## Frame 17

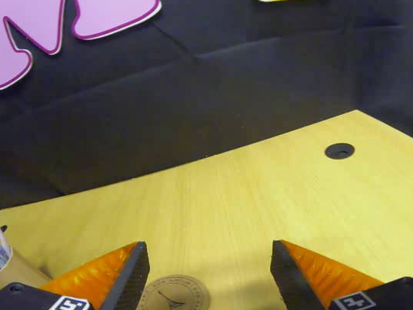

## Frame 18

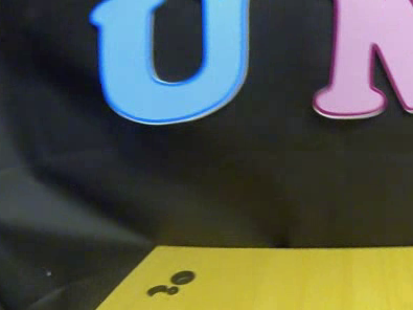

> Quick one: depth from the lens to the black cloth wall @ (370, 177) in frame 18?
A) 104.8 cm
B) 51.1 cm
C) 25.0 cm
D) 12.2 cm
B
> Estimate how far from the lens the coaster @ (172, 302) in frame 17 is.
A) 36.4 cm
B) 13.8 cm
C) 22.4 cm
C
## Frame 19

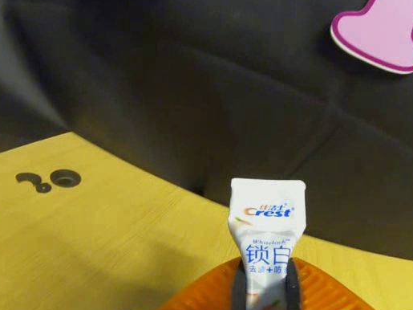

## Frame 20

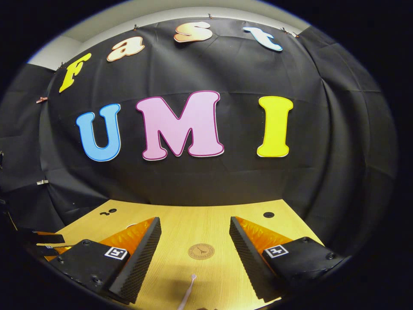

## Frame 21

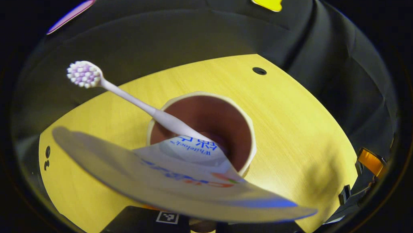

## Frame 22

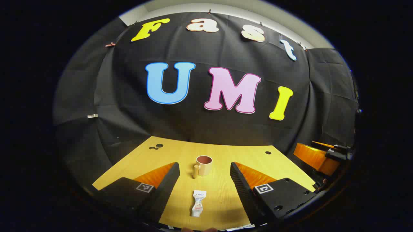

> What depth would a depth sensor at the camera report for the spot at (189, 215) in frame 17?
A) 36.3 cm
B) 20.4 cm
A
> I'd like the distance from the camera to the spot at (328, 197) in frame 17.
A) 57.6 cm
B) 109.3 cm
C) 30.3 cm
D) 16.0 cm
C
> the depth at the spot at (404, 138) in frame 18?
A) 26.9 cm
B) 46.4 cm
B
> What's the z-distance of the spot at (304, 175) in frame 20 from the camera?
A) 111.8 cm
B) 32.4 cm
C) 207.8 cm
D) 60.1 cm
D
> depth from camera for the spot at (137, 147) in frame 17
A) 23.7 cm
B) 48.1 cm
B
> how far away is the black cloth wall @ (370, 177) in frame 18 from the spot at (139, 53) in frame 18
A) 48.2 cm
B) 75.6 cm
A
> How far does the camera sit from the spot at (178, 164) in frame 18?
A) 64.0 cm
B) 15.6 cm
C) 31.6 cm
A
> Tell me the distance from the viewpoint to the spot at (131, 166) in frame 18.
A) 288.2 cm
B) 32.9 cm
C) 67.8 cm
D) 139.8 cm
C
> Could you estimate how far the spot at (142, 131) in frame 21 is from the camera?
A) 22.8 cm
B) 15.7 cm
A
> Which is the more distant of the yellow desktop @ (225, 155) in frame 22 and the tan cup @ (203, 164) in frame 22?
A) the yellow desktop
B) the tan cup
A
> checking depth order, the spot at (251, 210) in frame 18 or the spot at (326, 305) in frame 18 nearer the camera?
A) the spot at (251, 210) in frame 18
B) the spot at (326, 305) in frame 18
B
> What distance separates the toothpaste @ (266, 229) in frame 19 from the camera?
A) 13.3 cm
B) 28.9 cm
A
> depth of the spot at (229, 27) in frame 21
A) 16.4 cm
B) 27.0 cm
B
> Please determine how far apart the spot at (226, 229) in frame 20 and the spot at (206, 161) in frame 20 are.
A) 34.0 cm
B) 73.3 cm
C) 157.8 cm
A
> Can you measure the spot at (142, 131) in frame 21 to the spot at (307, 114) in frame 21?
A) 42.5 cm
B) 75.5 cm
A
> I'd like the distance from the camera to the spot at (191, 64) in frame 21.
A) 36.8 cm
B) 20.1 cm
A
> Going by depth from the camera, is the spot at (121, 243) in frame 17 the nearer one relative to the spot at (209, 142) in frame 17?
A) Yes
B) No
A
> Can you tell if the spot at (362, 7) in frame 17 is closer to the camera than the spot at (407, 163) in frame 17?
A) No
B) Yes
A
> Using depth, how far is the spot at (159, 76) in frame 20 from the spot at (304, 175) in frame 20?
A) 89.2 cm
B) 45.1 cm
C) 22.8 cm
A
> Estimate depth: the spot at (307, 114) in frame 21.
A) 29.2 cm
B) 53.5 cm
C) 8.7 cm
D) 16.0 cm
A
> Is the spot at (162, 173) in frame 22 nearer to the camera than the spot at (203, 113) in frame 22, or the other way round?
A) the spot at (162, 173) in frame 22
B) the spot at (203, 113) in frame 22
A
